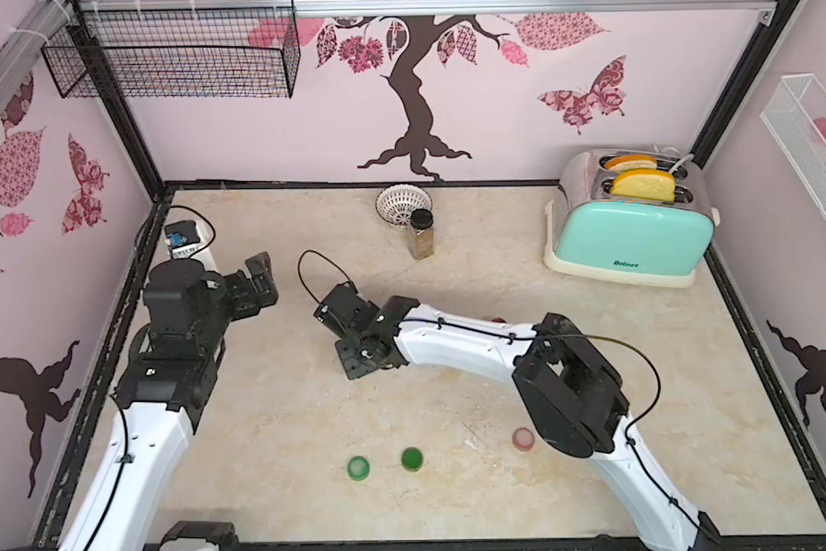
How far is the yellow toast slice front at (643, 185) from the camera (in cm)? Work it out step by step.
Endpoints: (610, 185), (676, 185)
True span ≈ 10.7 cm
Span in the image = 676 - 610 = 66 px
Focal length ≈ 560 px
Depth = focal length · true span / span in the image = 560 · 10.7 / 66 = 90.8 cm
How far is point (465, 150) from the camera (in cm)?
122.4
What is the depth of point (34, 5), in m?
0.86
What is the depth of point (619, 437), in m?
0.59
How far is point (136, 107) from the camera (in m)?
1.14
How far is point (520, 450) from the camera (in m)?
0.87
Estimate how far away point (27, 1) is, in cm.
86.0
